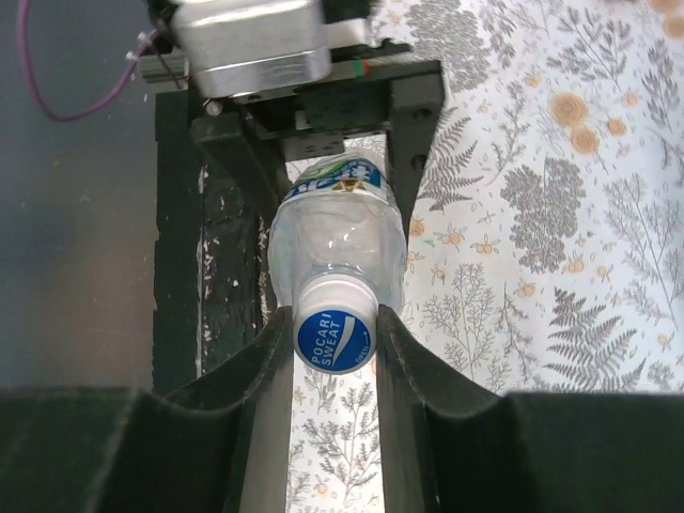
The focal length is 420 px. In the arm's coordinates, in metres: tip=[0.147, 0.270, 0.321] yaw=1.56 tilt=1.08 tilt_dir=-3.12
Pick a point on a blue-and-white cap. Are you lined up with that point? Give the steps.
Blue-and-white cap: pixel (336, 309)
Going straight down, the gripper lands at: (338, 315)
Gap right in the picture ≈ 0.001 m
Gap up in the picture ≈ 0.000 m
Picture right, in the arm's axes = (cos(yaw), sin(yaw)) = (cos(1.56), sin(1.56)) = (0.011, 1.000)
Picture up, in the arm's axes = (-sin(yaw), cos(yaw)) = (-1.000, 0.011)
Move = gap right * picture right + gap up * picture up = 0.001 * (0.011, 1.000) + 0.000 * (-1.000, 0.011) = (0.000, 0.001) m
Goal = tip + move = (0.147, 0.270) + (0.000, 0.001) = (0.147, 0.271) m
Distance to move = sqrt(0.000^2 + 0.001^2) = 0.001 m
Lined up (within 0.02 m)? 0.001 < 0.02, so yes
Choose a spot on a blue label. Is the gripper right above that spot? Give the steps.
Blue label: pixel (333, 339)
Going straight down, the gripper lands at: (338, 315)
Gap right in the picture ≈ -0.001 m
Gap up in the picture ≈ -0.009 m
Picture right, in the arm's axes = (cos(yaw), sin(yaw)) = (cos(1.56), sin(1.56)) = (0.011, 1.000)
Picture up, in the arm's axes = (-sin(yaw), cos(yaw)) = (-1.000, 0.011)
Move = gap right * picture right + gap up * picture up = -0.001 * (0.011, 1.000) + (-0.009) * (-1.000, 0.011) = (0.009, -0.001) m
Goal = tip + move = (0.147, 0.270) + (0.009, -0.001) = (0.156, 0.269) m
Distance to move = sqrt(0.009^2 + (-0.001)^2) = 0.009 m
Lined up (within 0.02 m)? 0.009 < 0.02, so yes
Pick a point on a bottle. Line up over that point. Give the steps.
Bottle: pixel (338, 243)
Going straight down, the gripper lands at: (338, 315)
Gap right in the picture ≈ -0.001 m
Gap up in the picture ≈ 0.029 m
Picture right, in the arm's axes = (cos(yaw), sin(yaw)) = (cos(1.56), sin(1.56)) = (0.011, 1.000)
Picture up, in the arm's axes = (-sin(yaw), cos(yaw)) = (-1.000, 0.011)
Move = gap right * picture right + gap up * picture up = -0.001 * (0.011, 1.000) + 0.029 * (-1.000, 0.011) = (-0.029, -0.001) m
Goal = tip + move = (0.147, 0.270) + (-0.029, -0.001) = (0.118, 0.269) m
Distance to move = sqrt((-0.029)^2 + (-0.001)^2) = 0.029 m
Already lined up (within 0.02 m)? 0.029 >= 0.02, so no
